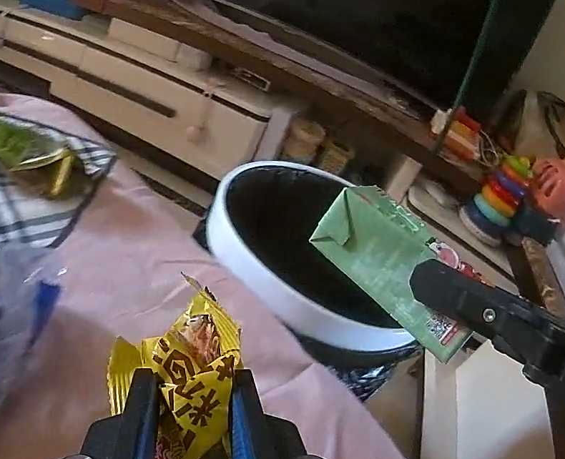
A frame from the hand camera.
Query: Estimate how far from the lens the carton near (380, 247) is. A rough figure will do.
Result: 21 cm
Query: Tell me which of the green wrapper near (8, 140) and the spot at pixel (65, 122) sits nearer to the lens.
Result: the green wrapper near (8, 140)
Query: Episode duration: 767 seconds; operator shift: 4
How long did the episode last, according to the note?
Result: The episode lasted 767 seconds.
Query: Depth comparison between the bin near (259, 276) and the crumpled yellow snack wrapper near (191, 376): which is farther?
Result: the bin
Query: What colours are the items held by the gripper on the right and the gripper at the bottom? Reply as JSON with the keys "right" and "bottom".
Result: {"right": "green", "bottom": "yellow"}
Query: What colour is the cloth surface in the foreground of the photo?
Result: Pale pink
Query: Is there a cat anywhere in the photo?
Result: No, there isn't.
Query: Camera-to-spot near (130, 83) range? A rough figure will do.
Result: 108 cm
